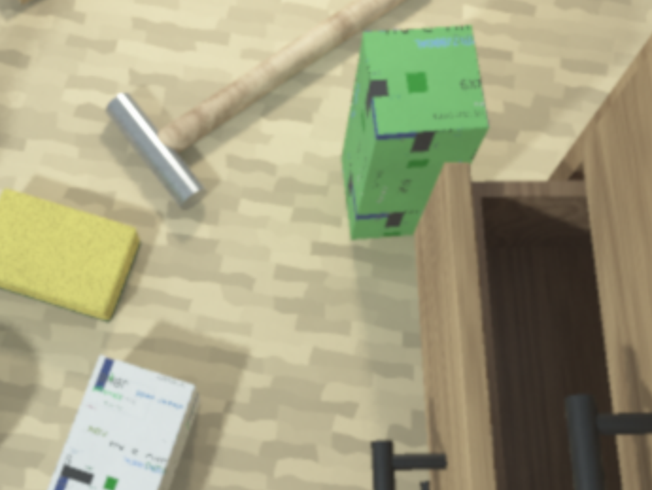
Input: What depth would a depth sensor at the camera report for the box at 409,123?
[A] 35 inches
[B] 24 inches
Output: B
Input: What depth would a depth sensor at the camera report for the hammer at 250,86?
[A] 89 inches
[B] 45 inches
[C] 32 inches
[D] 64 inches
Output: C
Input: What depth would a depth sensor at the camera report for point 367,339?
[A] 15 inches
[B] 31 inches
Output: B
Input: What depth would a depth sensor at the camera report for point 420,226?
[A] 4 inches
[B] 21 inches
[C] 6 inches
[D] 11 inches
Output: B
